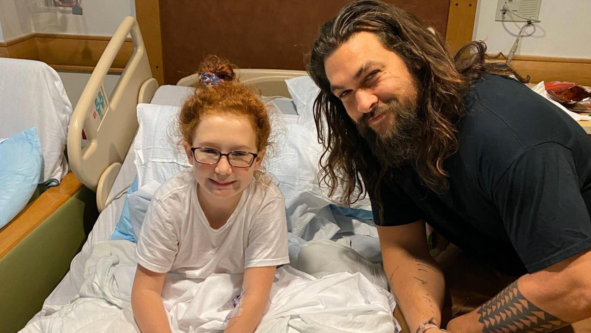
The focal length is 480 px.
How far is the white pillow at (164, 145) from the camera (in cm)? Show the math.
Opposite edges: (141, 103), (157, 187)
Physical size ≈ 33.5 cm
Size in pixels = √((157 - 141)² + (187 - 103)²) = 86 px
Depth = focal length · physical size / size in pixels = 480 · 33.5 / 86 = 187.0 cm
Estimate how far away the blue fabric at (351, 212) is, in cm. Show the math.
Opposite edges: (331, 209), (372, 215)
Physical size ≈ 15.9 cm
Size in pixels = √((372 - 331)² + (215 - 209)²) = 41 px
Depth = focal length · physical size / size in pixels = 480 · 15.9 / 41 = 186.1 cm
